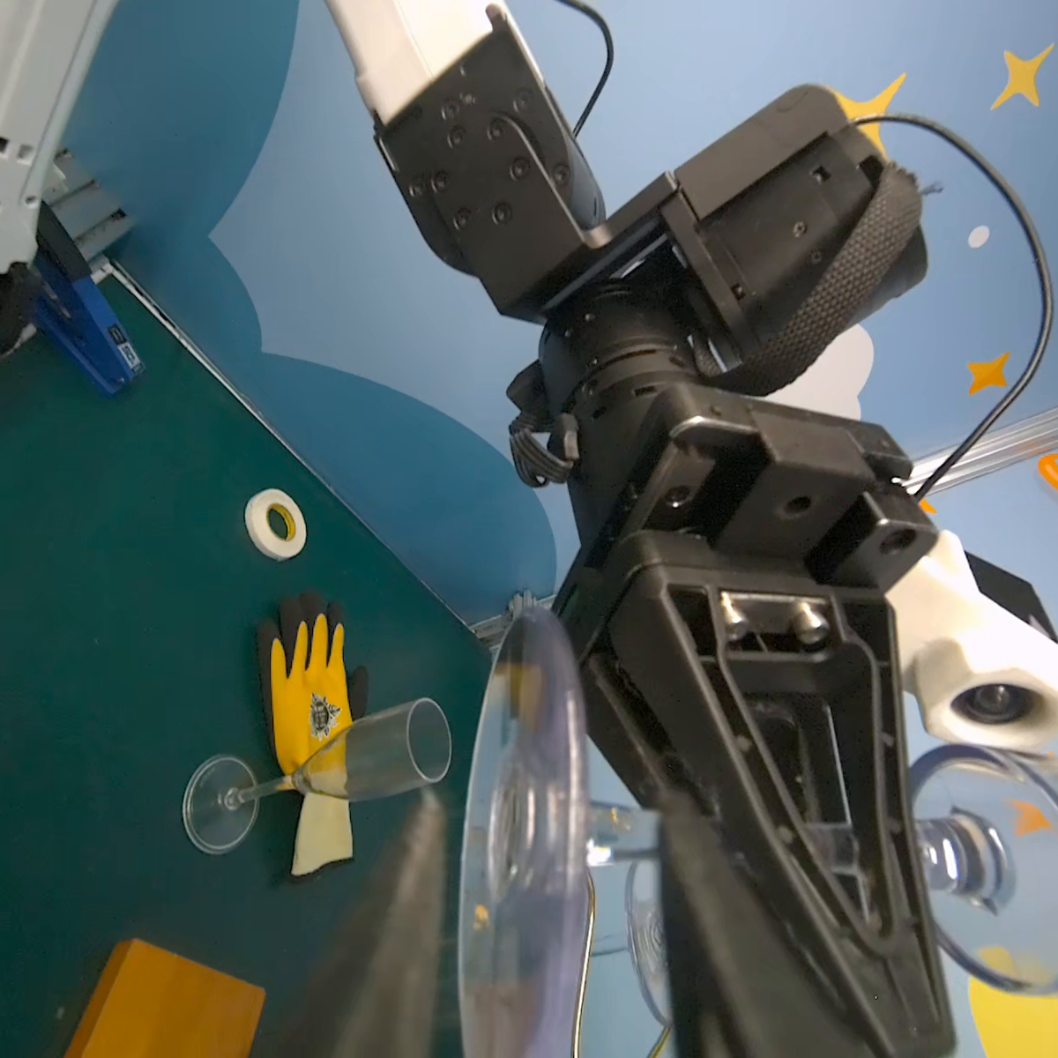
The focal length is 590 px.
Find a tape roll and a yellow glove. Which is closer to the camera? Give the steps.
Tape roll: at (271, 501), depth ≈ 67.7 cm
Yellow glove: at (312, 696), depth ≈ 60.1 cm
Compare the depths: 60.1 < 67.7
Answer: yellow glove
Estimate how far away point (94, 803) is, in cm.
41.9
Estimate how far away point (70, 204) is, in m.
0.567
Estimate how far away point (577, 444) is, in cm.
19.5
